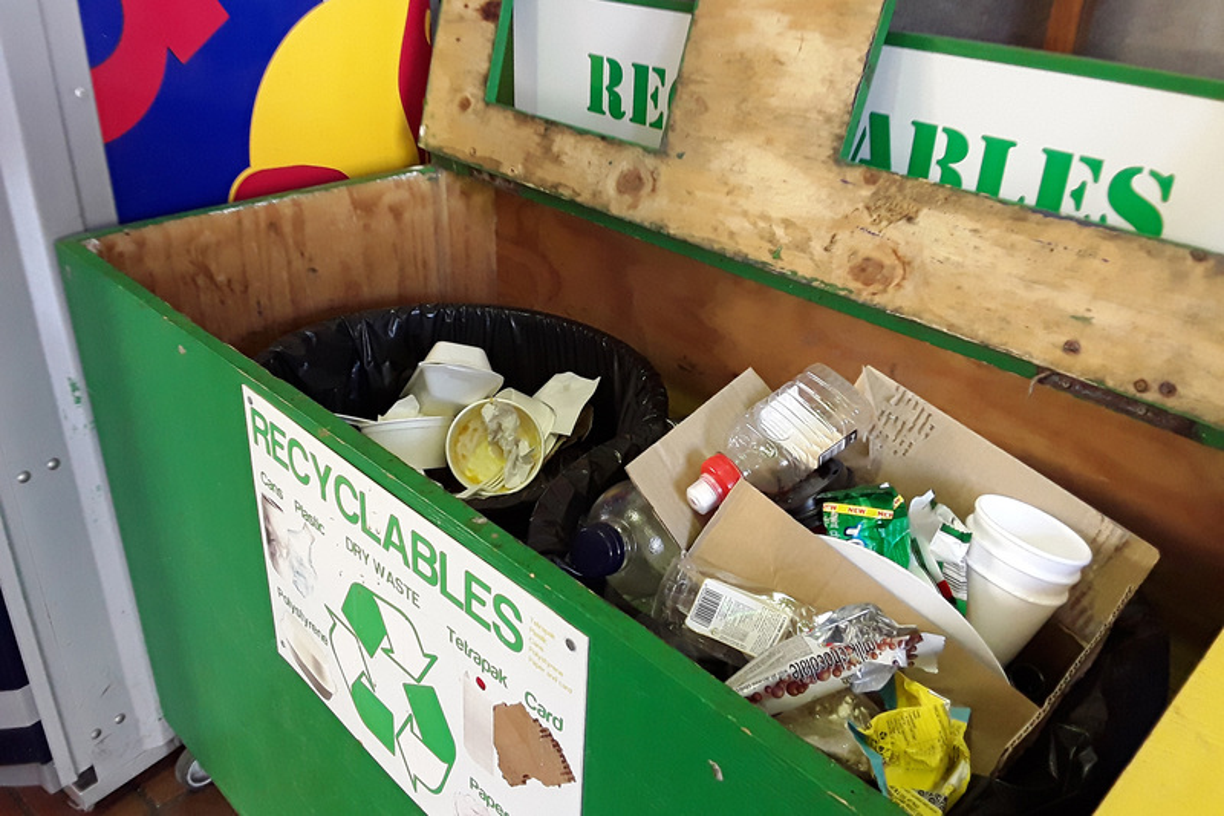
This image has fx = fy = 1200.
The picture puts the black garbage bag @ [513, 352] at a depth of 131.3 cm.
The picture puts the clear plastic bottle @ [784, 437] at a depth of 102.3 cm.
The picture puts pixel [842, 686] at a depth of 79.7 cm.
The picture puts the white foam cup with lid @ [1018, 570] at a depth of 91.1 cm.
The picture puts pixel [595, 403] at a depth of 126.4 cm.
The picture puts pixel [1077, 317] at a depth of 92.5 cm.
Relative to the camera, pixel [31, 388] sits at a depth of 117.2 cm.
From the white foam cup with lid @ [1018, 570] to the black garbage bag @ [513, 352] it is 60.7 cm.
